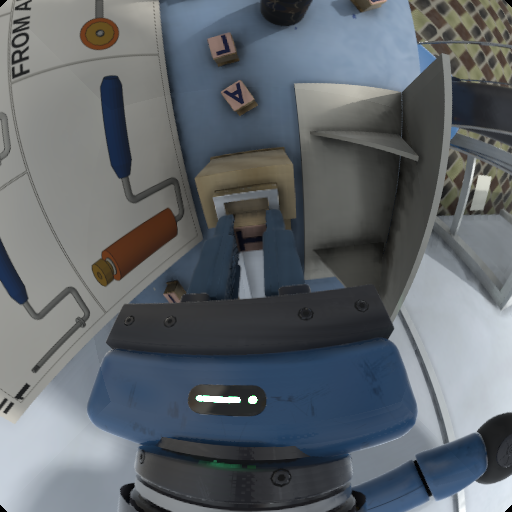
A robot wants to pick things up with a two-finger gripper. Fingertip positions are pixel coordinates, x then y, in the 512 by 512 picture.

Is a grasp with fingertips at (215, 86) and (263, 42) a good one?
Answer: No

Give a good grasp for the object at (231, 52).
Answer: [[202, 59], [248, 45]]

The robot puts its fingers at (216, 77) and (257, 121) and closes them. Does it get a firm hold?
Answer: Yes

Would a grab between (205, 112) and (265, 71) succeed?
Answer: Yes

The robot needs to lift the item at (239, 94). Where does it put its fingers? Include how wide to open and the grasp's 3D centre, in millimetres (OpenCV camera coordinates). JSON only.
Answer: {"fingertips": [[219, 110], [259, 85]], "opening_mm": 43, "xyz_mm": [-15, -141, 155]}

